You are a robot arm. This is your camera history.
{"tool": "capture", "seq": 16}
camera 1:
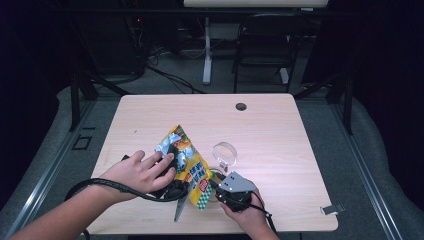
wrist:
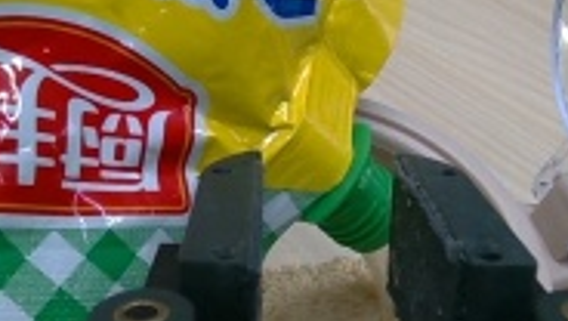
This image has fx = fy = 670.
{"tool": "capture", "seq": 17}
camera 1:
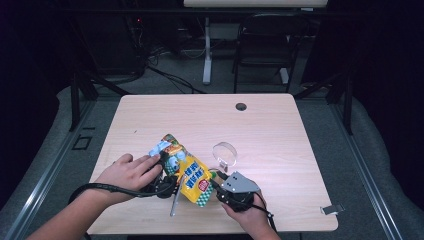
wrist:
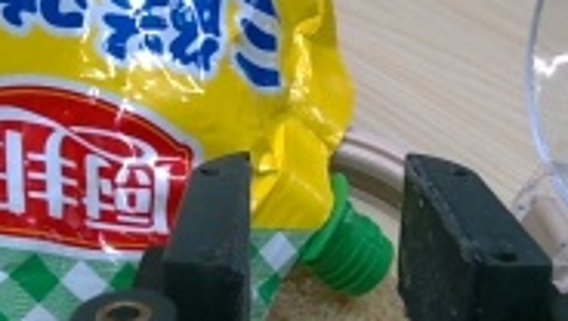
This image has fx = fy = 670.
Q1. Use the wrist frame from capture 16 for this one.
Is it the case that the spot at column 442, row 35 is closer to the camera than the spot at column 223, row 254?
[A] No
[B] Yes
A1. [A]

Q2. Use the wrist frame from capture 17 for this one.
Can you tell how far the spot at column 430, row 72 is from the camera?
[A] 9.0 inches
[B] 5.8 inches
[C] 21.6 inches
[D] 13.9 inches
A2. [D]

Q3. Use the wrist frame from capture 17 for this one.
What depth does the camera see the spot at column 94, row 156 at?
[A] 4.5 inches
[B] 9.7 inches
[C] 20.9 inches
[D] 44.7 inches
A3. [A]

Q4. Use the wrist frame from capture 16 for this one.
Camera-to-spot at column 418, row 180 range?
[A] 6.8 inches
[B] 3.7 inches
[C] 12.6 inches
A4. [B]

